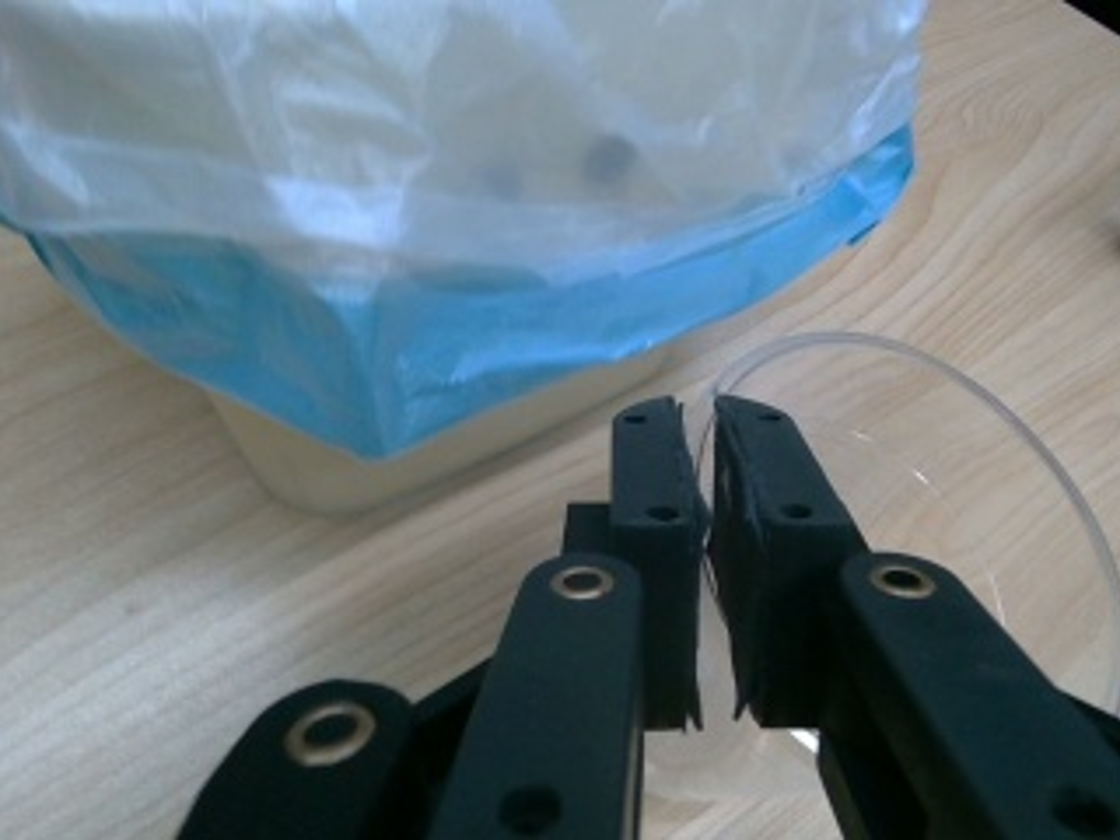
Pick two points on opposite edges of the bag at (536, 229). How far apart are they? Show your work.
Actual span ≈ 16.1 cm
Edge pixels: (15, 229), (866, 229)
Apparent span = 866 − 15 = 851 px
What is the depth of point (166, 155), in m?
0.095
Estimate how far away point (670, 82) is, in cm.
12.9
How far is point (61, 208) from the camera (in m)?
0.098
